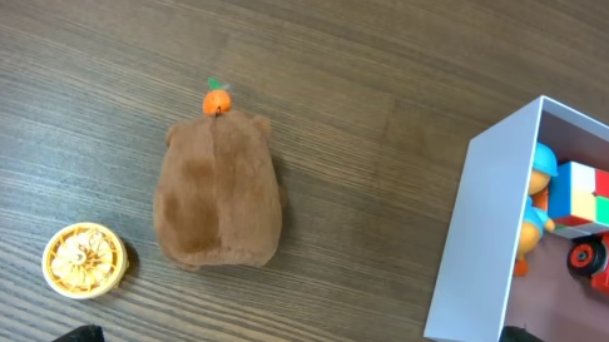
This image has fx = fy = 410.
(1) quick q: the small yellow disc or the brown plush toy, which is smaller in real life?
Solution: small yellow disc
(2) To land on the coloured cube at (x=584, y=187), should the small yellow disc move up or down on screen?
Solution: up
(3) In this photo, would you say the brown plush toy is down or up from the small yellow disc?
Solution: up
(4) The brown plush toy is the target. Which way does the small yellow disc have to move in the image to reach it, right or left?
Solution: right
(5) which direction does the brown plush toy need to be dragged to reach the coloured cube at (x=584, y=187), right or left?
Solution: right
